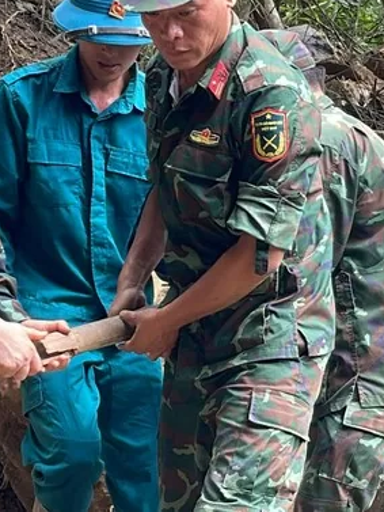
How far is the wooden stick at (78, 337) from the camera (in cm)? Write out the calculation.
Edges: (38, 352), (131, 326)
Actual size: about 26.4 cm
Apparent size = sqrt((131 - 38)^2 + (352 - 326)^2) = 97 px
Focal length: about 1220 px
Depth = focal length * actual size / apparent size = 1220 * 26.4 / 97 = 332.0 cm
